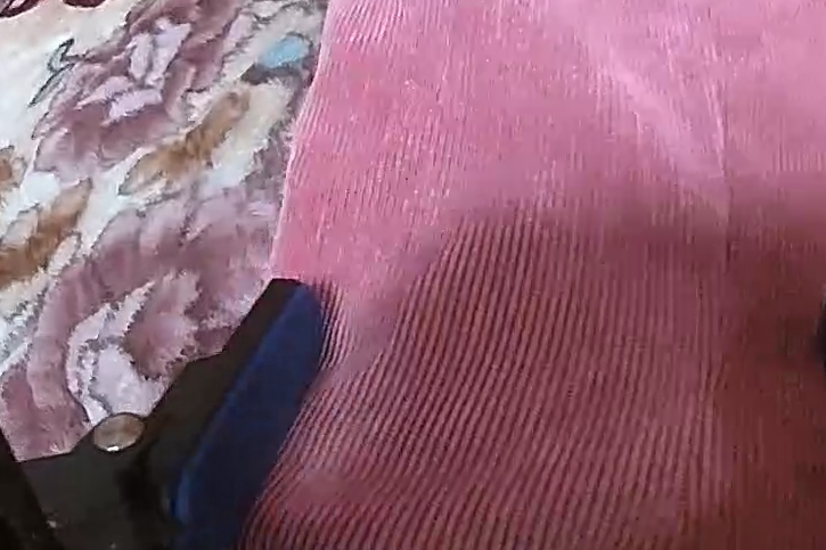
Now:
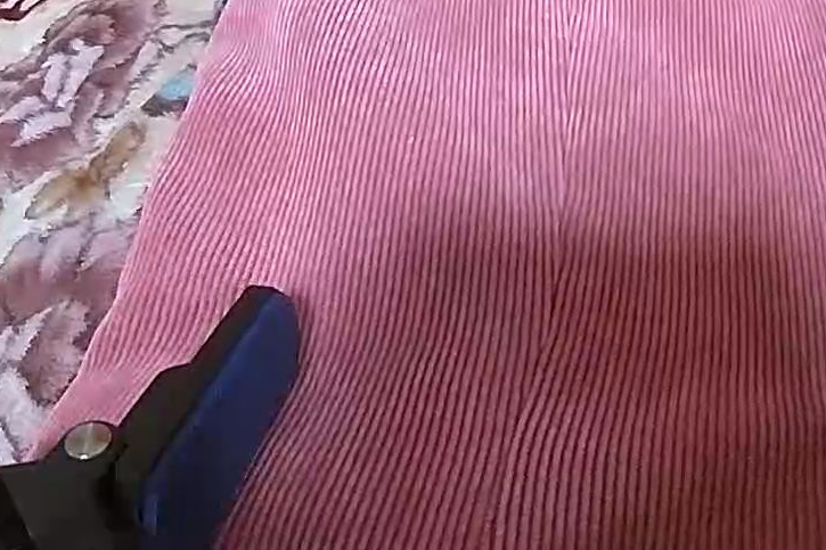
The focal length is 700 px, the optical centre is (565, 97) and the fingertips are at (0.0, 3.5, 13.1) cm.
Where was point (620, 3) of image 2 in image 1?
out of view
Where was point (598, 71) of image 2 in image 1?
[741, 10]
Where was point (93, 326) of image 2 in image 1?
[207, 294]
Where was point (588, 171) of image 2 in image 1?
[743, 112]
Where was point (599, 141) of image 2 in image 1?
[751, 80]
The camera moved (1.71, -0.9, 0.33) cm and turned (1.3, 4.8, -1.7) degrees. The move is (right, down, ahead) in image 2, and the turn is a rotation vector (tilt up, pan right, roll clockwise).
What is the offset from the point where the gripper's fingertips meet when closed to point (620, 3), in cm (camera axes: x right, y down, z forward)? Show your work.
In image 1: out of view, so can't triangulate
Depth by eye: about 17.3 cm
Right of the camera = (x - centre x) * depth / focal length = (620 - 565) * 17.3 / 700 = 1.4 cm
Down from the camera = (y - centre y) * depth / focal length = (3 - 97) * 17.3 / 700 = -2.3 cm
Offset = (right, down, depth) - fingertips = (1.4, -2.3, 17.3) - (0.0, 3.5, 13.1) = (1.4, -5.8, 4.2) cm
Between the fingers? no
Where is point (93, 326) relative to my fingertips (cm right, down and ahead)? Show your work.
In image 1: (207, 294)
Lens distortion: too large to triangulate
Depth by eye: about 15.0 cm
Right of the camera: about -12.7 cm
Down from the camera: about 6.2 cm
Offset = (right, down, depth) - fingertips = (-12.7, 6.2, 15.0) - (0.0, 3.5, 13.1) = (-12.7, 2.7, 1.9) cm
Between the fingers? no
